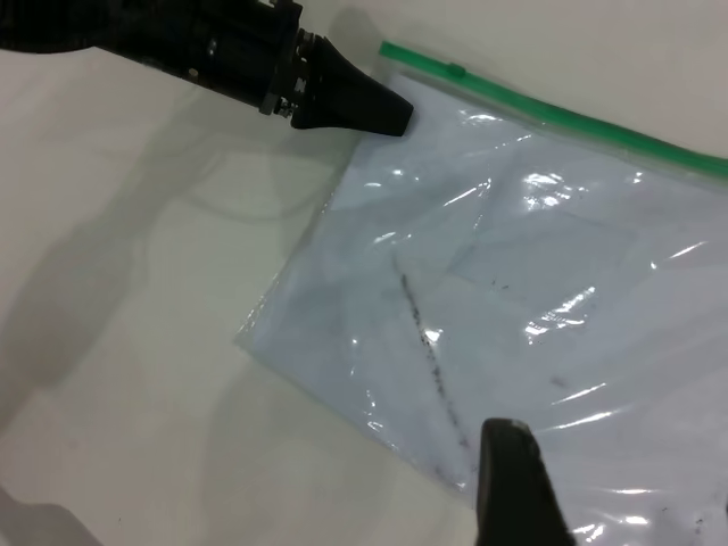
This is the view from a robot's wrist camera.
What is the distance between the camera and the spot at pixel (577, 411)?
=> About 36.1 cm.
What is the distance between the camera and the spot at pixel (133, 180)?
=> About 55.6 cm.
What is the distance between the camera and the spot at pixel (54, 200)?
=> About 58.6 cm.
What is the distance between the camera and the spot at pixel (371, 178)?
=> About 45.6 cm.
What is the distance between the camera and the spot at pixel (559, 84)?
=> About 42.3 cm.
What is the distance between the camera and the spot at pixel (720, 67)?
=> About 38.4 cm.
